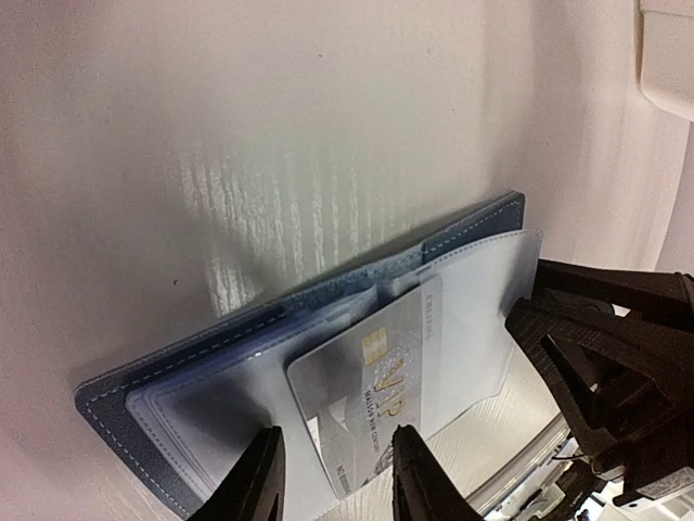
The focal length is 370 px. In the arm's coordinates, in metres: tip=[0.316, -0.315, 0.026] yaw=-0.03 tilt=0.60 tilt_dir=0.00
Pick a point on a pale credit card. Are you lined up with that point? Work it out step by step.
Pale credit card: at (358, 384)
Spot straight below the gripper: (315, 423)
Gap right in the image ≈ 0.015 m
Gap up in the image ≈ 0.009 m
Image right, in the arm's axes = (cos(yaw), sin(yaw)) = (cos(-0.03), sin(-0.03)) = (1.000, -0.030)
Image up, in the arm's axes = (-sin(yaw), cos(yaw)) = (0.030, 1.000)
Move = gap right × image right + gap up × image up = 0.015 × (1.000, -0.030) + 0.009 × (0.030, 1.000) = (0.015, 0.009) m
New position = tip + move = (0.316, -0.315) + (0.015, 0.009) = (0.331, -0.306) m
Length of the move = √(0.015² + 0.009²) = 0.017 m
Lined up (within 0.02 m)? 0.017 < 0.02, so yes
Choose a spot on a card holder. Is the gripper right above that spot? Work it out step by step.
Card holder: at (100, 396)
Spot straight below the gripper: (315, 423)
Gap right in the image ≈ -0.053 m
Gap up in the image ≈ 0.026 m
Image right, in the arm's axes = (cos(yaw), sin(yaw)) = (cos(-0.03), sin(-0.03)) = (1.000, -0.030)
Image up, in the arm's axes = (-sin(yaw), cos(yaw)) = (0.030, 1.000)
Move = gap right × image right + gap up × image up = -0.053 × (1.000, -0.030) + 0.026 × (0.030, 1.000) = (-0.052, 0.028) m
New position = tip + move = (0.316, -0.315) + (-0.052, 0.028) = (0.264, -0.287) m
Length of the move = √((-0.052)² + 0.028²) = 0.059 m
Lined up (within 0.02 m)? 0.059 ≥ 0.02, so no
